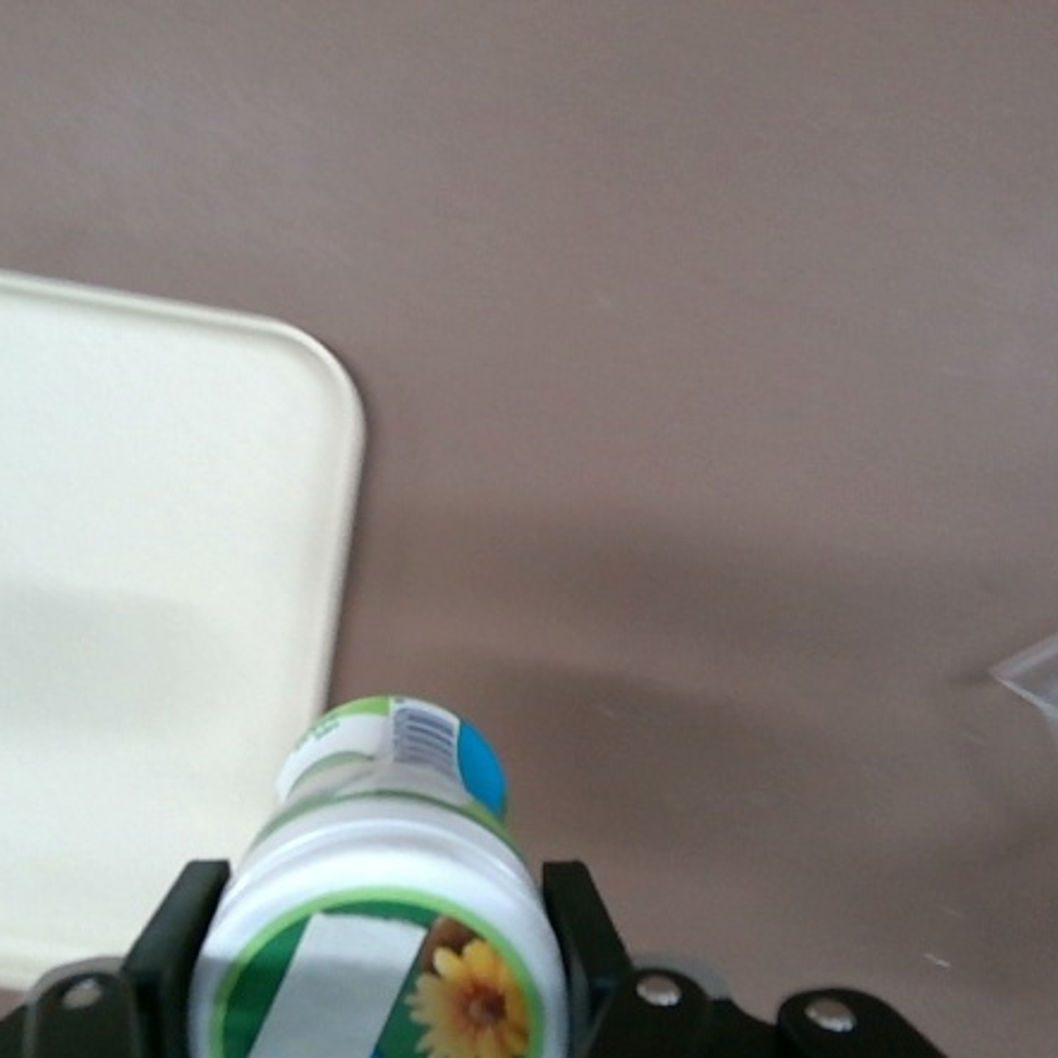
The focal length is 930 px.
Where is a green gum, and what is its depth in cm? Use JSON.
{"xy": [381, 968], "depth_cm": 12.6}
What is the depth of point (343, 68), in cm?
29.5
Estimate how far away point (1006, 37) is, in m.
0.292
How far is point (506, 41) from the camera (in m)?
0.293
